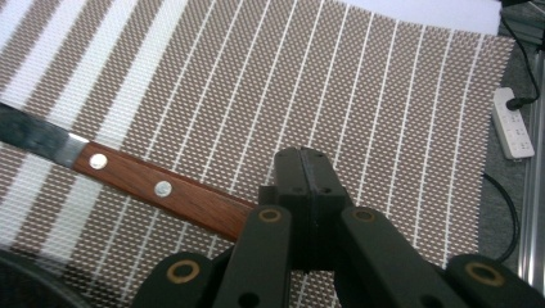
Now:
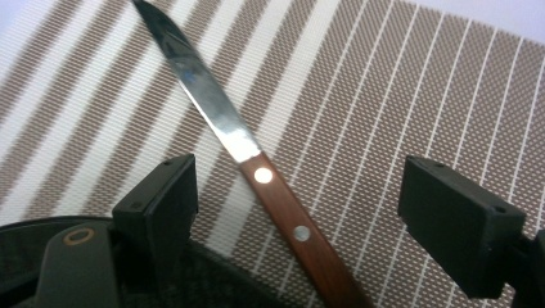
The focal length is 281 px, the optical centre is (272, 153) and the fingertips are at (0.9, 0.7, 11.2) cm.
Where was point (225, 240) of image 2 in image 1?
[64, 242]
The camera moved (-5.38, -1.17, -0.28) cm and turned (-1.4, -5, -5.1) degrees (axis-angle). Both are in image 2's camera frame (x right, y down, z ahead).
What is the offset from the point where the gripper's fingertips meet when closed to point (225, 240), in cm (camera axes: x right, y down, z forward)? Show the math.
Same point in image 1: (64, 242)
Lens distortion: small
Corrected for the turn = (64, 242) rotated by (1.4, 5, 5.1) degrees = (95, 213)
Shift in x = 95 - 225 = -130 px
Pixels from centre = 95 - 272 = -177 px
Depth = (focal length · move right - pixels from centre · move ahead) / shift = (281 · (-5.38) - (-177) · (-0.28)) / (-130) = (-1511.78 - 49.56) / (-130) = -1561.34 / (-130) = 12.0 cm
Right of the camera = (x - centre x) · depth / focal length = (225 - 272) · 12.0 / 281 = -2.0 cm
Down from the camera = (y - centre y) · depth / focal length = (240 - 153) · 12.0 / 281 = 3.7 cm
Offset = (right, down, depth) - fingertips = (-2.0, 3.7, 12.0) - (0.9, 0.7, 11.2) = (-2.9, 3.0, 0.8) cm
Between the fingers? no
